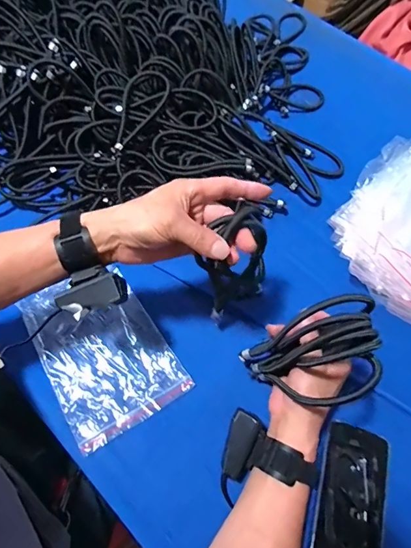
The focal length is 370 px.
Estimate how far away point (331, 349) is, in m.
0.382
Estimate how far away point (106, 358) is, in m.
0.491
